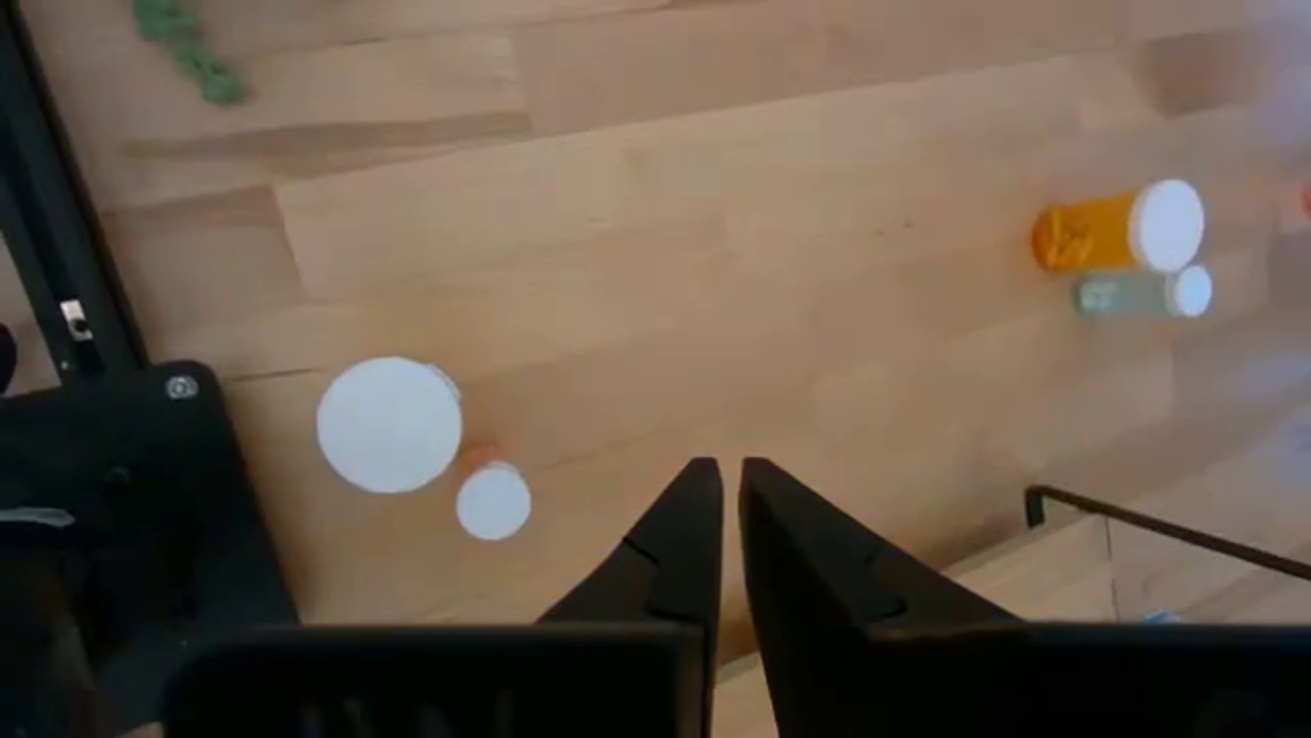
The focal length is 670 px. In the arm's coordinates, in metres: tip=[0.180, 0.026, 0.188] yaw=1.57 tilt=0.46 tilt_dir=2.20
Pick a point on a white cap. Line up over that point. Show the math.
White cap: pixel (390, 406)
Where the gripper would land: (517, 381)
Error right in the picture: about -0.053 m
Error up in the picture: about 0.000 m
Picture right, in the arm's axes = (cos(yaw), sin(yaw)) = (cos(1.57), sin(1.57)) = (0.001, 1.000)
Picture up, in the arm's axes = (-sin(yaw), cos(yaw)) = (-1.000, 0.001)
Move = error right * picture right + error up * picture up = -0.053 * (0.001, 1.000) + 0.000 * (-1.000, 0.001) = (0.000, -0.053) m
New position = tip + move = (0.180, 0.026) + (0.000, -0.053) = (0.180, -0.027) m
Length of the move = sqrt(0.000^2 + (-0.053)^2) = 0.053 m
Lined up before moving (within 0.02 m)? 0.053 >= 0.02, so no
